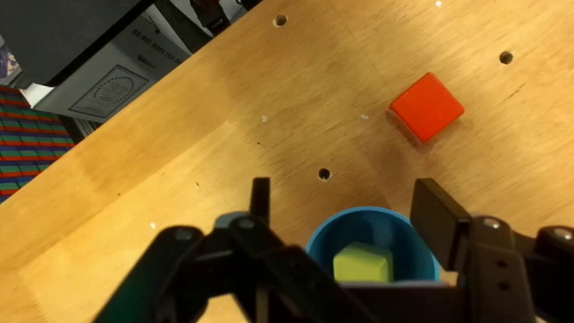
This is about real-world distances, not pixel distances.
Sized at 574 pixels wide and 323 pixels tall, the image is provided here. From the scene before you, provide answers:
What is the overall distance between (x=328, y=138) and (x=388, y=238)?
0.10 m

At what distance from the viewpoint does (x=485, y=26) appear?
0.30m

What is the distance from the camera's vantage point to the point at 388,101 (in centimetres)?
30.9

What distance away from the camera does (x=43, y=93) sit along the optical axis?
78.7 centimetres

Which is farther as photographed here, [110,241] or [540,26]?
[110,241]

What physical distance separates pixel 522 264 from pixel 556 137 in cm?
23.7

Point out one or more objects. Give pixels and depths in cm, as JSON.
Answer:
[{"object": "cup", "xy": [367, 228], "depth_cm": 26.2}]

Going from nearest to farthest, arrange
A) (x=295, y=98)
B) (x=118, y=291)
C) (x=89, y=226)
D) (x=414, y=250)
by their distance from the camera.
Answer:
(x=118, y=291) < (x=414, y=250) < (x=295, y=98) < (x=89, y=226)

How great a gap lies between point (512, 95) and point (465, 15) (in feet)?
0.24

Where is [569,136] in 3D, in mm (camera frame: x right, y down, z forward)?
(206, -18, 283)

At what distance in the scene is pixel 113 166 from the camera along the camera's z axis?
1.164ft

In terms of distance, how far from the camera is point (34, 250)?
14.55 inches

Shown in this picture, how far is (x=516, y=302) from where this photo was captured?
0.272 ft

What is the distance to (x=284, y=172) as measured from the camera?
0.32 m

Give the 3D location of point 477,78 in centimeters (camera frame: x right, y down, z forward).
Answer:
(14.7, -6.4, 29.7)

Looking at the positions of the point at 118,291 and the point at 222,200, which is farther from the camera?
the point at 222,200

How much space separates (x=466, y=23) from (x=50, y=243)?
421mm

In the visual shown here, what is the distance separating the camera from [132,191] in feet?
1.15
